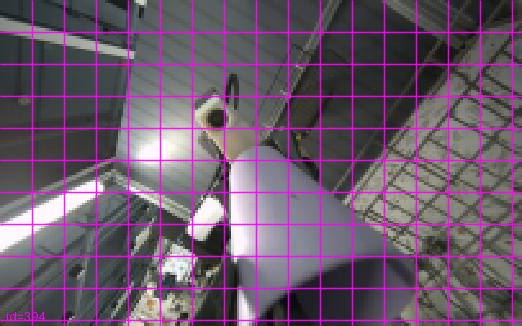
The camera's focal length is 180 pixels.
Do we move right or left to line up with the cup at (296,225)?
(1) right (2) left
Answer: (1) right
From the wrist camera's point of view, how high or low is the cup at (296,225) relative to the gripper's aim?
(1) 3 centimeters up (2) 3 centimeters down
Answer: (1) 3 centimeters up
